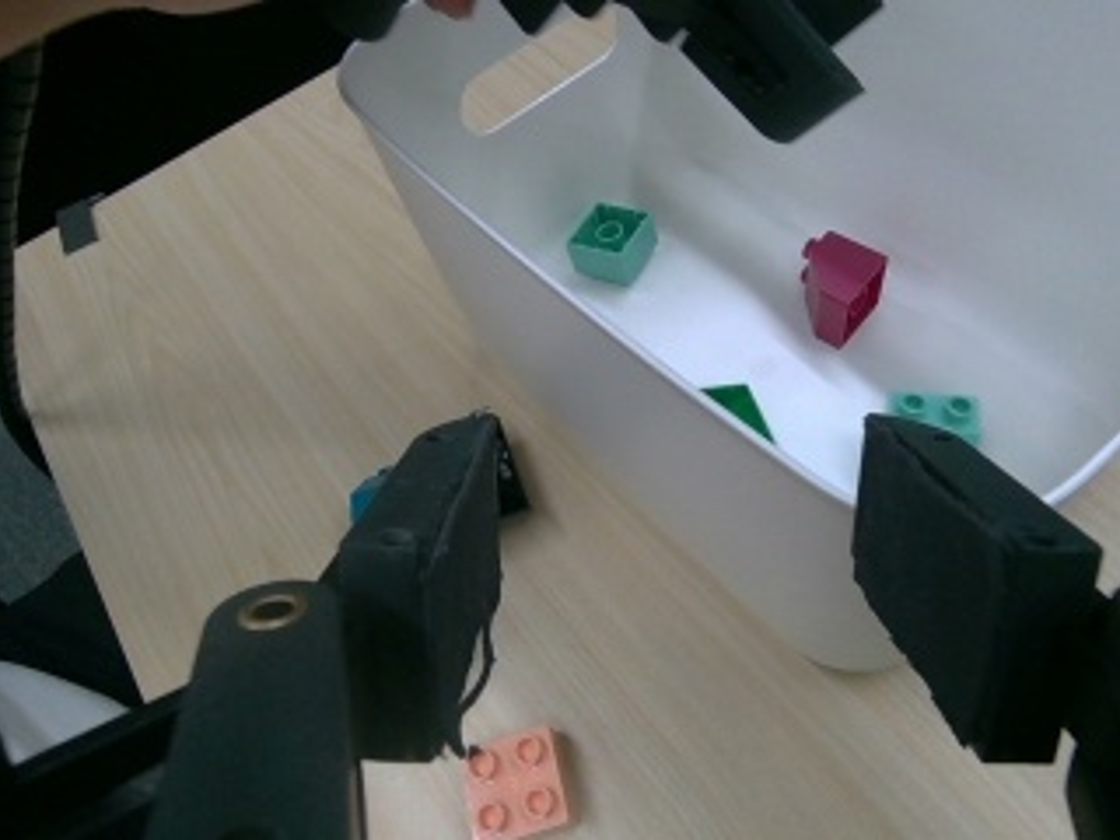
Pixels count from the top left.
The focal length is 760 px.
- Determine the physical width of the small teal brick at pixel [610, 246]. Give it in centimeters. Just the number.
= 3.7
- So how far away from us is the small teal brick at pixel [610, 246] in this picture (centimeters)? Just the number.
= 36.7
